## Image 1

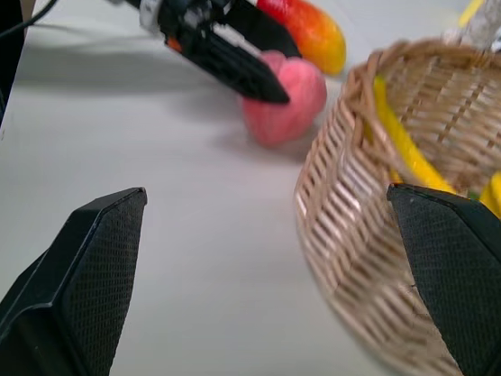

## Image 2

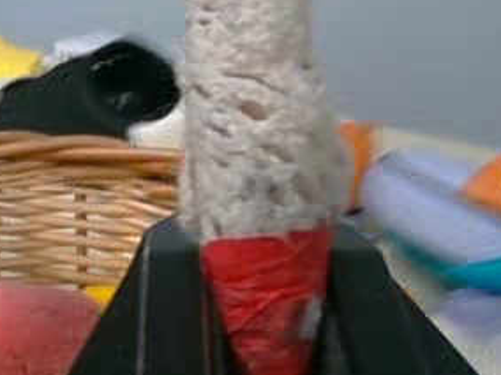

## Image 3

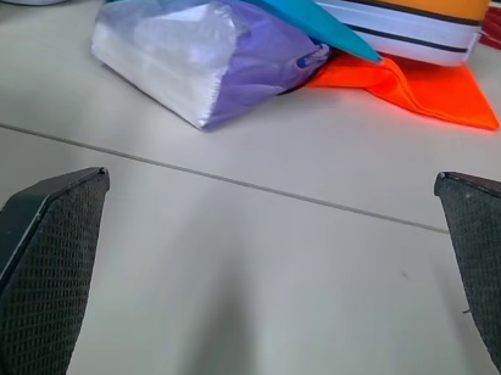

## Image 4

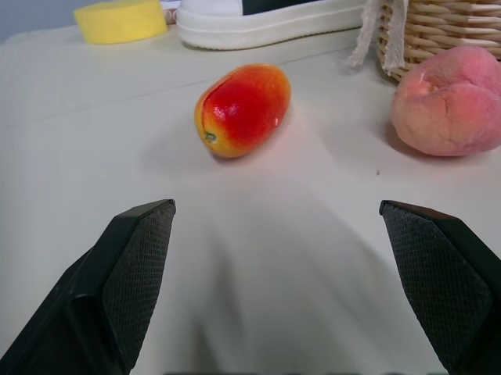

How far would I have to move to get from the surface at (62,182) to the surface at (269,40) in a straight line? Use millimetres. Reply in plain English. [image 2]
Somewhere around 224 mm.

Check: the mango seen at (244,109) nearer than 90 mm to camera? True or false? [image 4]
false

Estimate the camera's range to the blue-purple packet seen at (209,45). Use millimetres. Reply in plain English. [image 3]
Estimated at 237 mm.

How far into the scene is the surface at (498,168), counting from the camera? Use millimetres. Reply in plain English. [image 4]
That's 189 mm.

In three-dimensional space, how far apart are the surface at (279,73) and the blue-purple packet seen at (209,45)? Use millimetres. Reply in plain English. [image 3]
About 48 mm.

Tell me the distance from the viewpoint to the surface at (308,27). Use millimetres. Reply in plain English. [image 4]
About 392 mm from the camera.

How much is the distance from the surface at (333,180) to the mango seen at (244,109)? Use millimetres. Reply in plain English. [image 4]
Roughly 74 mm.

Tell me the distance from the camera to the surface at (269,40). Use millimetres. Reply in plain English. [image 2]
Around 69 mm.

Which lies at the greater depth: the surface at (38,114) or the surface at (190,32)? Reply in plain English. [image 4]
That would be the surface at (190,32).

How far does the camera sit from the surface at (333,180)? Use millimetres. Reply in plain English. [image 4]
I'd estimate 199 mm.

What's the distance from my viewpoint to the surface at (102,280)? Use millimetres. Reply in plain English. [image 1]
Somewhere near 70 mm.

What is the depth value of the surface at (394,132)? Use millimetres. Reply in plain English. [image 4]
The depth is 230 mm.

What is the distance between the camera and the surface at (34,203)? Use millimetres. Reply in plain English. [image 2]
The depth is 277 mm.

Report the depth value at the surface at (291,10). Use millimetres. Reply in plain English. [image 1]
Somewhere near 354 mm.

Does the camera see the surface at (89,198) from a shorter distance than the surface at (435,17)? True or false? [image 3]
true

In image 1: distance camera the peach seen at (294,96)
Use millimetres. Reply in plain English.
I'd estimate 258 mm.

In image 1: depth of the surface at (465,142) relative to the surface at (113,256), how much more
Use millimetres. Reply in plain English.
By about 224 mm.

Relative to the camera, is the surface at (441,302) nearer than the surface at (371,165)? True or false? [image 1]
true

